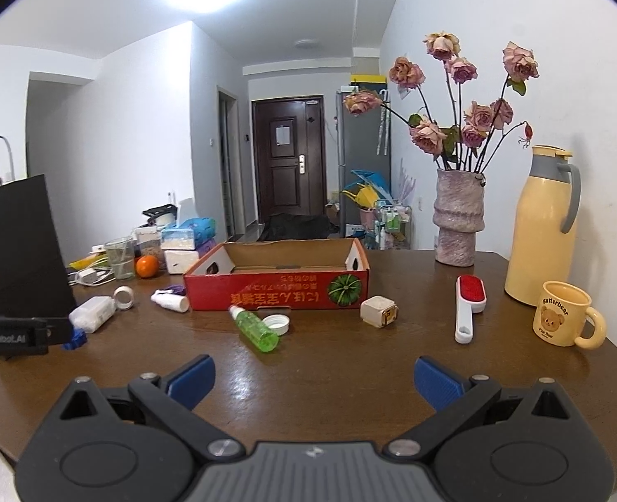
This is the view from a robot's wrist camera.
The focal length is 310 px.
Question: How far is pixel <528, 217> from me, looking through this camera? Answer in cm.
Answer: about 47.2 cm

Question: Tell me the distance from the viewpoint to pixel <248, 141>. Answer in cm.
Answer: about 472.0 cm

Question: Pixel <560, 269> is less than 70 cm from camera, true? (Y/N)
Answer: Y

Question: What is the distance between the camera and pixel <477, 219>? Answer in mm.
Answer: about 671 mm

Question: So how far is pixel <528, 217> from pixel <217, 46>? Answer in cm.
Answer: about 407.8 cm

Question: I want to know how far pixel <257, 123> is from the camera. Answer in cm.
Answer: about 482.3 cm

